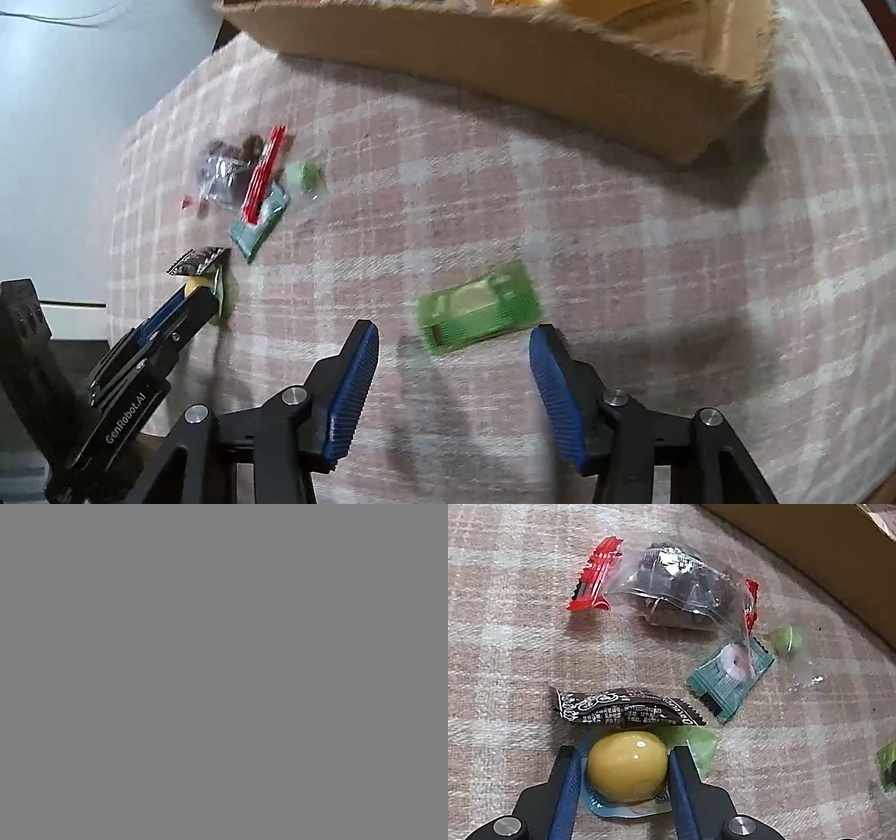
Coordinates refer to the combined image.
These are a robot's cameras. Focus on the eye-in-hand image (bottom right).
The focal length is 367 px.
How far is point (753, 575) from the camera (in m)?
0.19
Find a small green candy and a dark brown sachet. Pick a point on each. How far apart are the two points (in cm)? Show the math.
Small green candy: at (788, 639), depth ≈ 17.9 cm
Dark brown sachet: at (626, 711), depth ≈ 11.4 cm
Difference in the image plane ≈ 8.9 cm
Depth difference = 17.9 − 11.4 = 6.5 cm
Total distance = √(difference in the image plane² + depth difference²) = √(8.9² + 6.5²) = 11.0 cm
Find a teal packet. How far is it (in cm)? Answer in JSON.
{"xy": [730, 675], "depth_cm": 15.2}
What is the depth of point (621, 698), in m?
0.12
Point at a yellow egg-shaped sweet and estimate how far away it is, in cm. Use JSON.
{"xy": [627, 765], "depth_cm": 11.0}
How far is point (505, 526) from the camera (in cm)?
15.8
